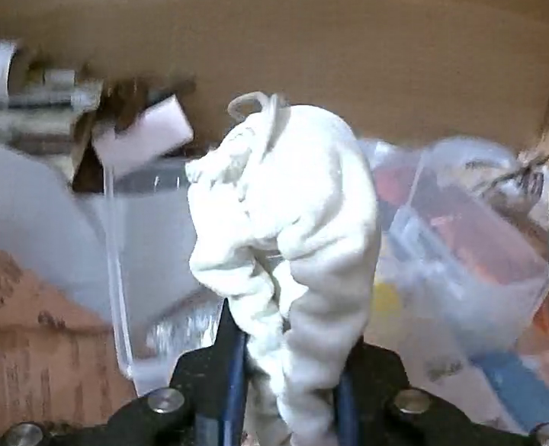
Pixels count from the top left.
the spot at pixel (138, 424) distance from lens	72 millimeters.
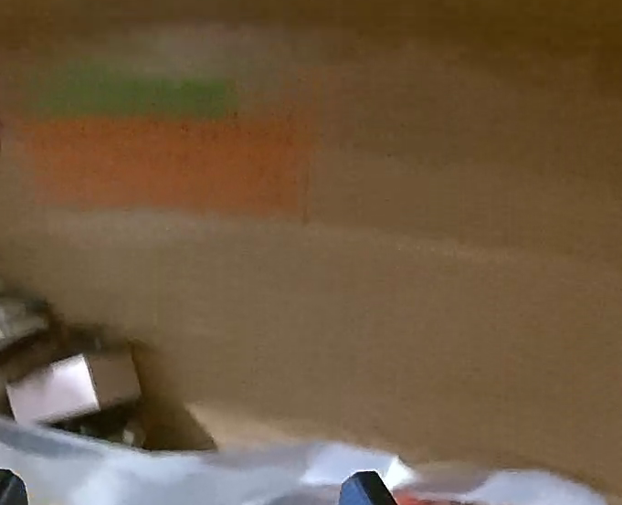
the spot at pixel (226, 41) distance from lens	335 millimeters.
